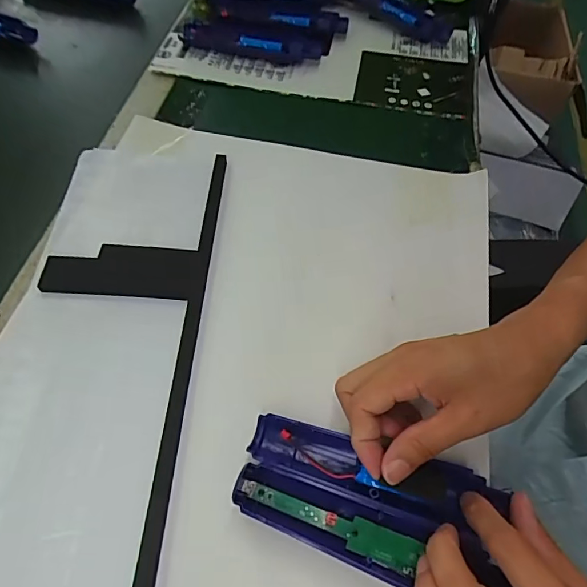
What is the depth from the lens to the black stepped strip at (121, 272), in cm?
37.5
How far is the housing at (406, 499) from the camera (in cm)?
29.4
